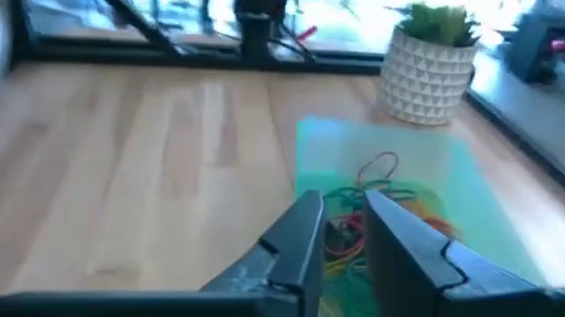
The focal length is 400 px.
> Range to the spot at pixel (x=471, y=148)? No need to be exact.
0.55 metres.
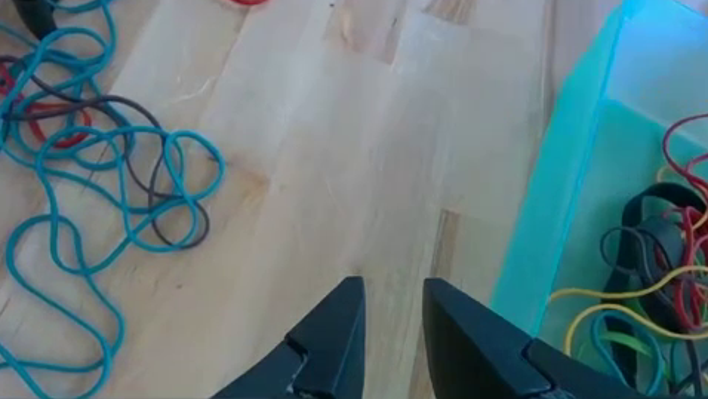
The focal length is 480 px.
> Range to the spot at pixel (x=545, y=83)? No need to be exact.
0.30 metres.
